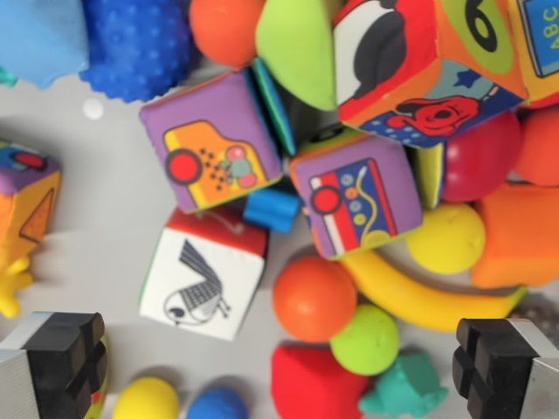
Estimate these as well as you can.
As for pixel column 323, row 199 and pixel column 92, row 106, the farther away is pixel column 92, row 106.
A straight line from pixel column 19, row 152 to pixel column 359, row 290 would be 307 mm long.
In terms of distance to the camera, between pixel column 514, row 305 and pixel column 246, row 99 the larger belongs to pixel column 514, row 305.
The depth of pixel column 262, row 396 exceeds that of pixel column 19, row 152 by 105 mm.
